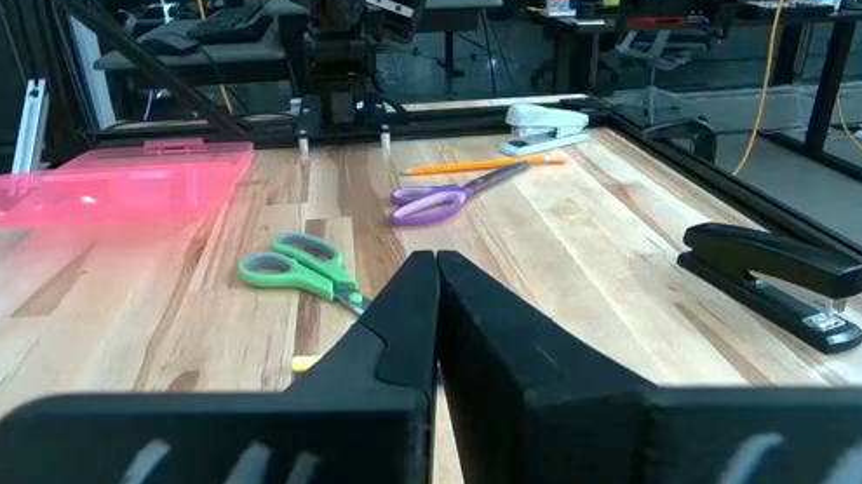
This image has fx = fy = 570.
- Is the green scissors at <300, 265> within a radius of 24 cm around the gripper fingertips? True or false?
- False
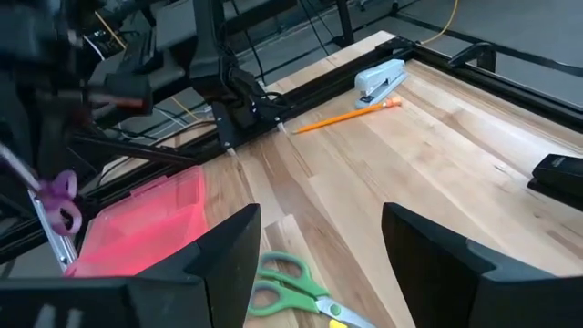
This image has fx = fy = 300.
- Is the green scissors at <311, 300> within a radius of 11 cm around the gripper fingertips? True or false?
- False
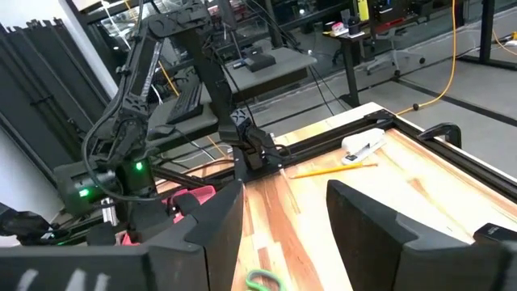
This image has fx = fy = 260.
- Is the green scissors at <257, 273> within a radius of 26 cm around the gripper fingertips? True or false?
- False
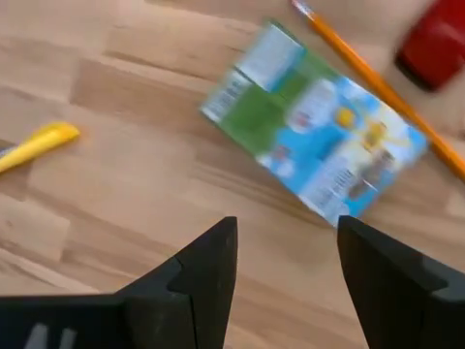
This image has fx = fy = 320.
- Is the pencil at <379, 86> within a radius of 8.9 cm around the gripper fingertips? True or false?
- False
